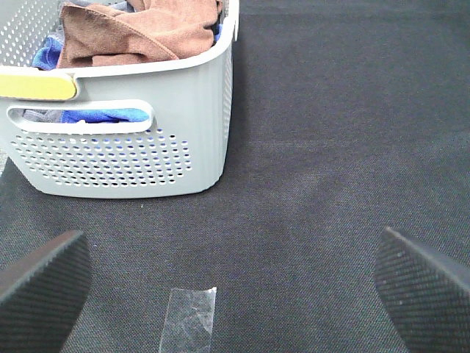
- If this photo were placed immediately to the left of another photo, would the grey perforated basket at (147, 81) be closer to the join than to this photo's outer edge?
- no
- With the gripper at the image centre, which of its sides is more likely to bump the grey perforated basket at (147, 81), right or left?
- left
